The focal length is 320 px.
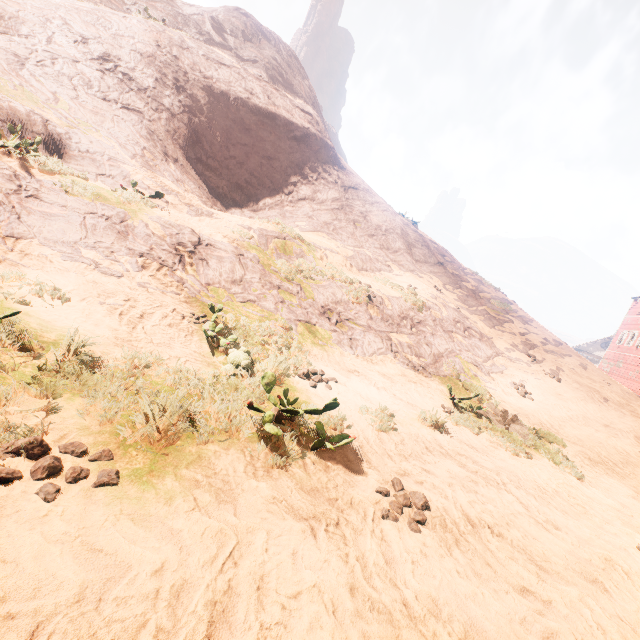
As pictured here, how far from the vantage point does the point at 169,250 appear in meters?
6.60

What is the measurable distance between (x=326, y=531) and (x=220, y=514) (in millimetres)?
857

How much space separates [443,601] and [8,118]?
37.7 ft

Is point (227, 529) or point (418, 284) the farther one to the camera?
point (418, 284)

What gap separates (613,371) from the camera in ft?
105

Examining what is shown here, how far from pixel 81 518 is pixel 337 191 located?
17.0 metres

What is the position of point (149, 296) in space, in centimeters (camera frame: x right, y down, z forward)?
(-287, -40, 539)

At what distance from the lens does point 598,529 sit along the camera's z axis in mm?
4363

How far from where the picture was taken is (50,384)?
2.89 metres

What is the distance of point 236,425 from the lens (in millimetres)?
3318

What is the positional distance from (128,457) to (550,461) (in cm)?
747

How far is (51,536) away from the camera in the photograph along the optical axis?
5.85 ft

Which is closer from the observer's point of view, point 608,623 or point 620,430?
point 608,623

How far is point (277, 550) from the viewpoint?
88.1 inches

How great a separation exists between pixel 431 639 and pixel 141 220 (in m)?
7.55

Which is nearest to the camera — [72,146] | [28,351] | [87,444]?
[87,444]

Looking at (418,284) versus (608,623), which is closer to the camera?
(608,623)

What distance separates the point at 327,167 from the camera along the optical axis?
17.2 m

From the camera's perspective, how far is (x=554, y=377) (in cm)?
1186

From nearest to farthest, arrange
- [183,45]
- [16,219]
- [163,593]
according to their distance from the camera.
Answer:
[163,593], [16,219], [183,45]

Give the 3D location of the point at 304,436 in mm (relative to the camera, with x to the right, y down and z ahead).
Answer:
(-185, 1389, 3816)

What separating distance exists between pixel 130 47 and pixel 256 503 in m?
16.6

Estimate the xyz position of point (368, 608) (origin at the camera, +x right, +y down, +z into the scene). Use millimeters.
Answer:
(315, 1875, 2080)
